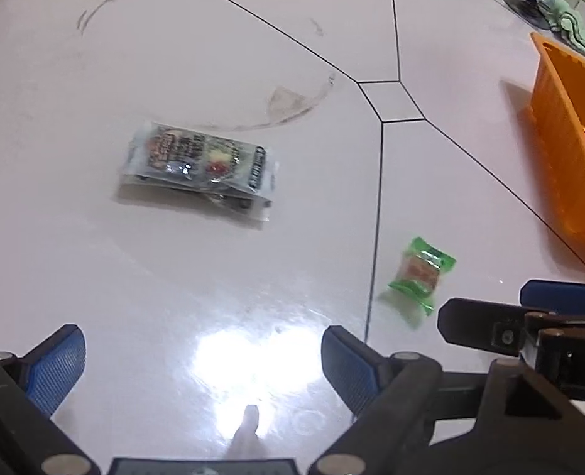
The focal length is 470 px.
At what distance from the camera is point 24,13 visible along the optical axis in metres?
0.326

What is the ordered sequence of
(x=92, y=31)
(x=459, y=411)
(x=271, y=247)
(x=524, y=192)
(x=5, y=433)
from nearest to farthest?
(x=5, y=433), (x=459, y=411), (x=271, y=247), (x=92, y=31), (x=524, y=192)

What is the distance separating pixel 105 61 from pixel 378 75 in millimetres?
225

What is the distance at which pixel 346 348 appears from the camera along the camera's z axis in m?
0.126

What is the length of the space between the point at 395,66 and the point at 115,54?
0.790ft

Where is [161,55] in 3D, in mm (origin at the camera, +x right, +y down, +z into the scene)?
(-97, -140, 330)

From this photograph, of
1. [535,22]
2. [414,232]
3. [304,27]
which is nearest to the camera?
[414,232]

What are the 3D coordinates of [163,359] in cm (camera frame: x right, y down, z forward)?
(-6.2, 6.1, 22.0)

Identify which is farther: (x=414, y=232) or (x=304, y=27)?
(x=304, y=27)

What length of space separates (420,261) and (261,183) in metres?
0.104

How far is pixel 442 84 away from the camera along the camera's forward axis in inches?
15.85

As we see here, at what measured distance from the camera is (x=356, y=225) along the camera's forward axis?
0.293 metres

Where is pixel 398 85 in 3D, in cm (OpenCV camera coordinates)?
(9.5, -12.8, 38.2)

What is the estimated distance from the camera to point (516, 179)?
363mm

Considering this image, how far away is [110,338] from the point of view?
21.8 centimetres

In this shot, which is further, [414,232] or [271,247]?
[414,232]

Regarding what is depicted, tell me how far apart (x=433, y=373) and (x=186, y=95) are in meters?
0.274

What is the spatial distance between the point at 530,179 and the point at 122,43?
1.171 ft

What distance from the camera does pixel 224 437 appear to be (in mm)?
209

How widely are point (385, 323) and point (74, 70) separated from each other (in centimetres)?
27.6

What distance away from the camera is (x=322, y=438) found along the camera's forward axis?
221 millimetres

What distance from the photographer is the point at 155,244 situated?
250mm

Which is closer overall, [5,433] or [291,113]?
[5,433]
